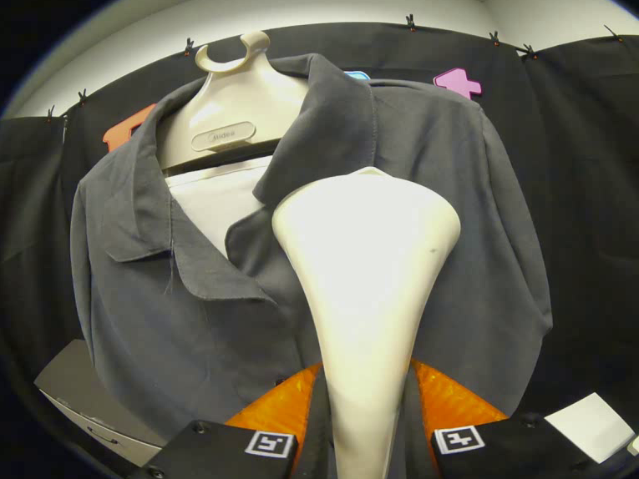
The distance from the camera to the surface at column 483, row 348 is 0.17 m.
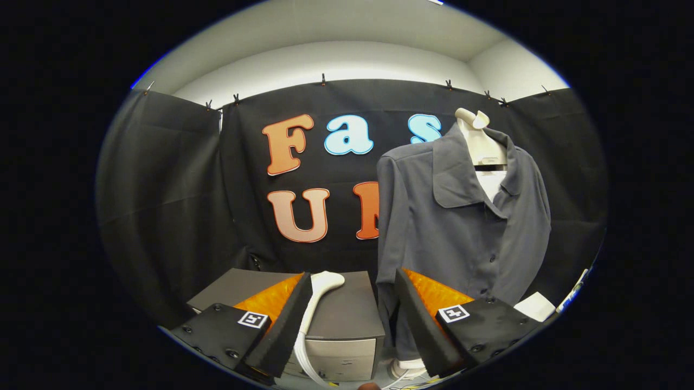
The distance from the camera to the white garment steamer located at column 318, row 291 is 0.42 m.
